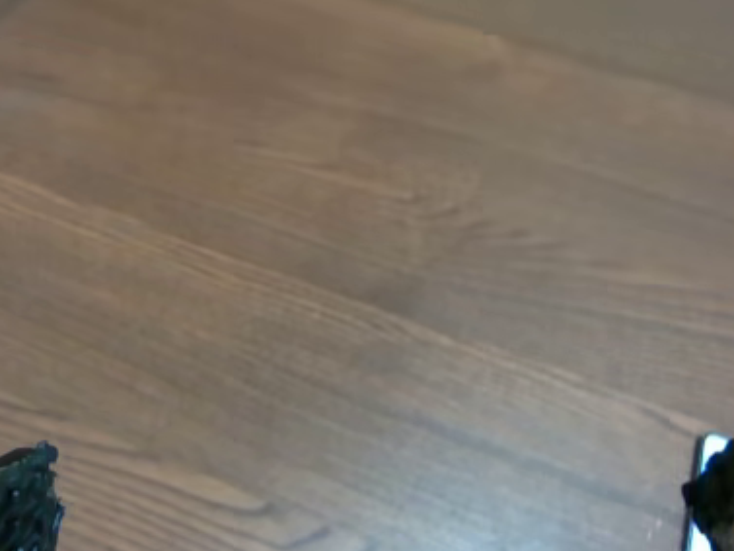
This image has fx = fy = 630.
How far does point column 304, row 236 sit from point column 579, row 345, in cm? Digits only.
23.3
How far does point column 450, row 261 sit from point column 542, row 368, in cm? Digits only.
11.2
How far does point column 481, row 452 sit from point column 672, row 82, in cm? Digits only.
46.5
